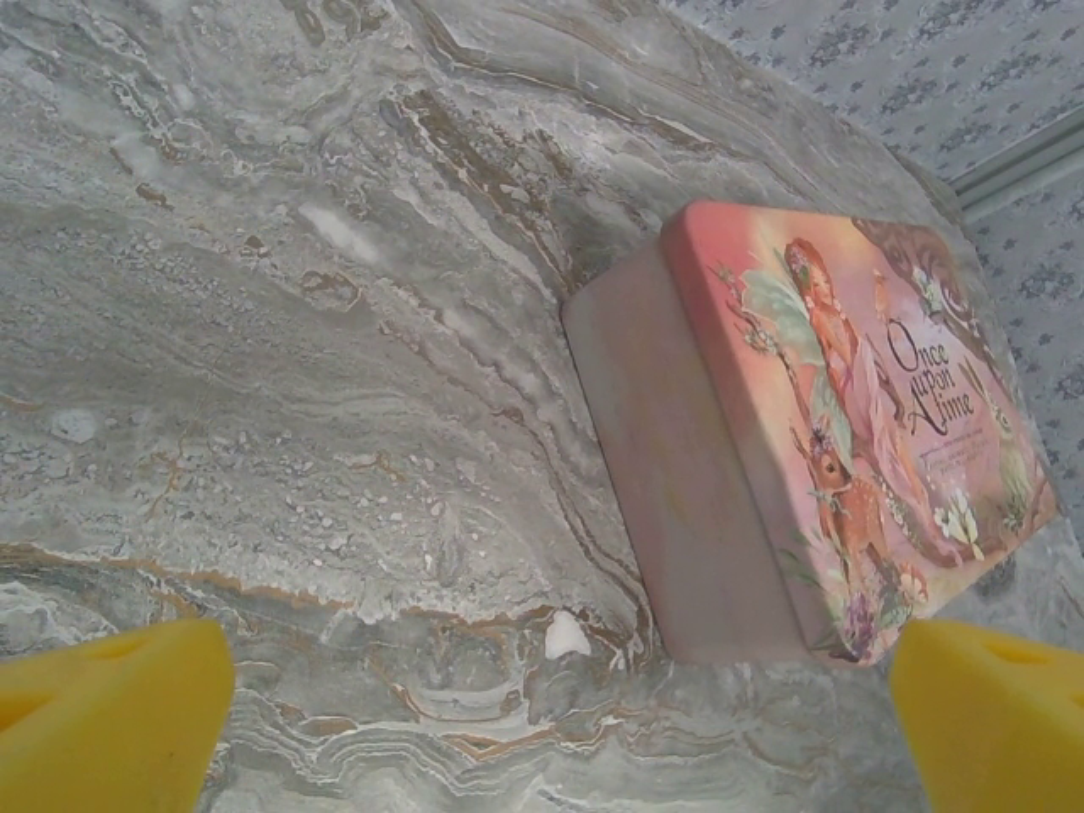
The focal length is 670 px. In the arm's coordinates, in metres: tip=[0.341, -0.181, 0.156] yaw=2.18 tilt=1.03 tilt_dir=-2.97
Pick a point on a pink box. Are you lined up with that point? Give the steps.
Pink box: at (815, 424)
Going straight down, the gripper lands at: (286, 689)
Gap right in the picture ≈ 0.153 m
Gap up in the picture ≈ 0.094 m
Picture right, in the arm's axes = (cos(yaw), sin(yaw)) = (cos(2.18), sin(2.18)) = (-0.572, 0.820)
Picture up, in the arm's axes = (-sin(yaw), cos(yaw)) = (-0.820, -0.572)
Move = gap right × picture right + gap up × picture up = 0.153 × (-0.572, 0.820) + 0.094 × (-0.820, -0.572) = (-0.165, 0.072) m
Goal = tip + move = (0.341, -0.181) + (-0.165, 0.072) = (0.176, -0.109) m
Length of the move = √((-0.165)² + 0.072²) = 0.180 m
Lined up (within 0.02 m)? 0.180 ≥ 0.02, so no
